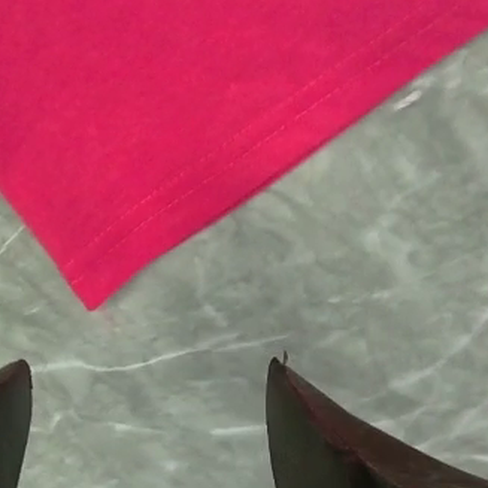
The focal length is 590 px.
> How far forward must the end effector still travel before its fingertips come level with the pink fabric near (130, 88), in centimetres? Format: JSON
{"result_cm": 10}
